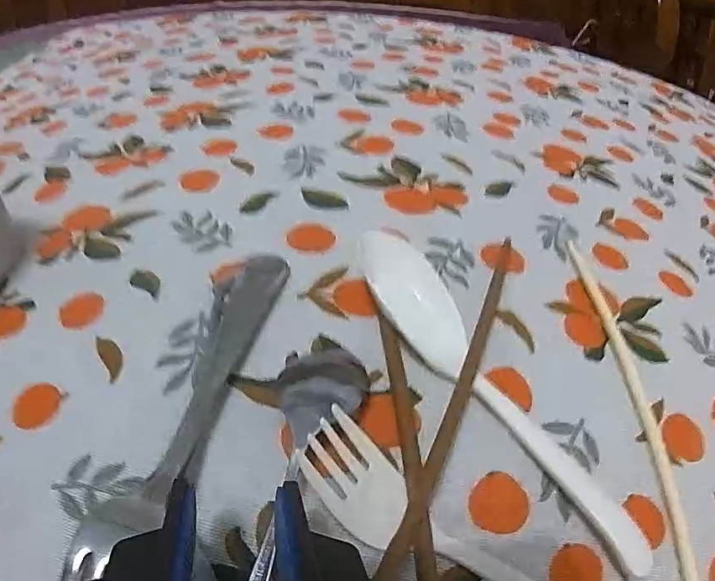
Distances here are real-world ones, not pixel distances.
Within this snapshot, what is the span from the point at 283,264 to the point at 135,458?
0.102 m

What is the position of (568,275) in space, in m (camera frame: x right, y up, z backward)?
(0.098, 0.009, -0.225)

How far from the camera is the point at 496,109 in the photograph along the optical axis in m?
0.353

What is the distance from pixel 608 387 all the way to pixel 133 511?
0.560 feet

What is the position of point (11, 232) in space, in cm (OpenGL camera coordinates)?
(-16.4, 3.4, -20.9)

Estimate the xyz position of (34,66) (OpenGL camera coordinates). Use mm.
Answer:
(-349, 279, -476)

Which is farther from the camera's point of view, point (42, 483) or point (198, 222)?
point (198, 222)

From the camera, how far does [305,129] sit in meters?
0.311

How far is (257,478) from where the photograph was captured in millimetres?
146

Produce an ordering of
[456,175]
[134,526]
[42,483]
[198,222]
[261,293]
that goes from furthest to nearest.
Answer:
1. [456,175]
2. [198,222]
3. [261,293]
4. [42,483]
5. [134,526]

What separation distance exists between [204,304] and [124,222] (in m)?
0.079

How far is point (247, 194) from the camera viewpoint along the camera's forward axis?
10.07 inches

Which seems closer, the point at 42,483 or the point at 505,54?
the point at 42,483

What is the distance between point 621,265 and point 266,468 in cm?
19.4

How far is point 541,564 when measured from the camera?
0.132m

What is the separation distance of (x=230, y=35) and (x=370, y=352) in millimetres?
435

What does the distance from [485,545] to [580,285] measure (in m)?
0.131

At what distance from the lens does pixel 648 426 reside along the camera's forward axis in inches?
6.53

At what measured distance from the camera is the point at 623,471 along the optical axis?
6.11 inches

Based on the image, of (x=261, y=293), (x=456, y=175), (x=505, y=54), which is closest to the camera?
(x=261, y=293)

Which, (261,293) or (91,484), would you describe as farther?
(261,293)

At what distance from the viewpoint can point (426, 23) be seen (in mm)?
531

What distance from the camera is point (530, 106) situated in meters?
0.368
